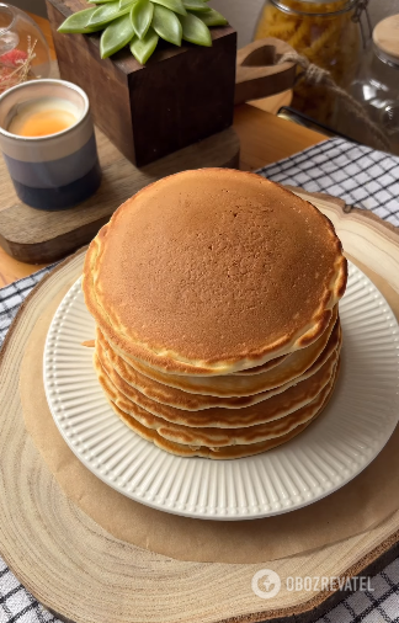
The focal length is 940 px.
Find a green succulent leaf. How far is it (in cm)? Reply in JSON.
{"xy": [116, 36], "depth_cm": 65.0}
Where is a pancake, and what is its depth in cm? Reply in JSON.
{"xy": [213, 272], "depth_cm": 51.4}
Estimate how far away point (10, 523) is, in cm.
53.6
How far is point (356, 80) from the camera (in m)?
0.823
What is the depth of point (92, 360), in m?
0.583
